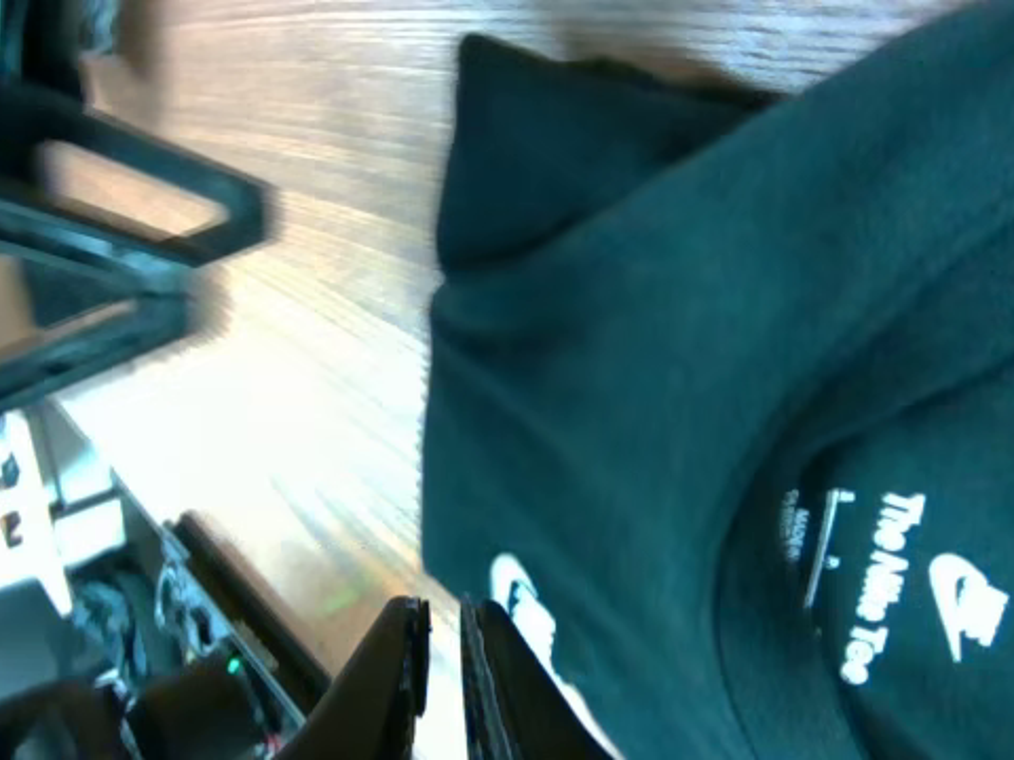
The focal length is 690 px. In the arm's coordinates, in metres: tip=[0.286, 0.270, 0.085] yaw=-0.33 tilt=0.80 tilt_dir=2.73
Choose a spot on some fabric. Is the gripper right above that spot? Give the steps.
Fabric: pixel (776, 305)
Where the gripper would land: (670, 476)
Error right in the image ≈ 0.014 m
Error up in the image ≈ 0.037 m
Image right, in the arm's axes = (cos(yaw), sin(yaw)) = (cos(-0.33), sin(-0.33)) = (0.946, -0.324)
Image up, in the arm's axes = (-sin(yaw), cos(yaw)) = (0.324, 0.946)
Move = error right * image right + error up * image up = 0.014 * (0.946, -0.324) + 0.037 * (0.324, 0.946) = (0.025, 0.030) m
Goal = tip + move = (0.286, 0.270) + (0.025, 0.030) = (0.311, 0.300) m
Length of the move = sqrt(0.025^2 + 0.030^2) = 0.039 m
Lined up (within 0.02 m)? 0.039 >= 0.02, so no
